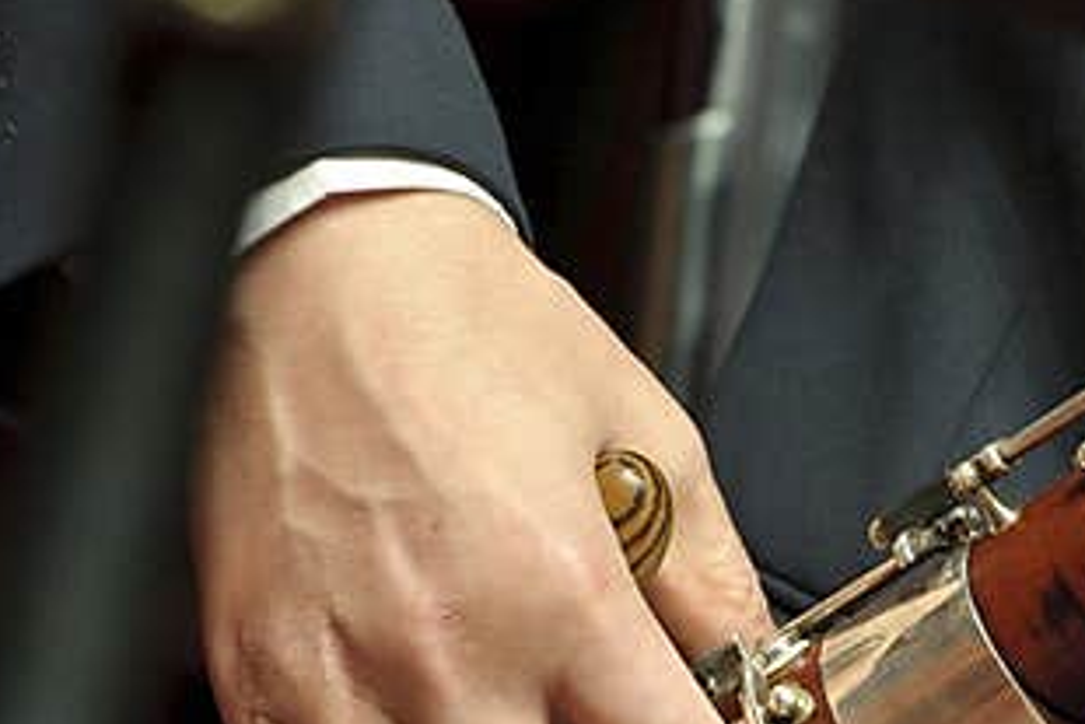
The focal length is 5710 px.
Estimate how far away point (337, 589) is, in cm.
120.4
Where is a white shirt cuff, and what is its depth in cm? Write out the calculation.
Position in the image: (344, 183)
Opposite edges: (243, 211), (470, 176)
Span in pixels = sqrt((470 - 243)^2 + (211 - 176)^2) = 230 px
Physical span ≈ 5.0 cm
Depth = focal length * physical span / span in pixels = 5710 * 5.0 / 230 = 124.1 cm
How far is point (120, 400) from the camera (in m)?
0.825
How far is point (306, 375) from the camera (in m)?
1.222
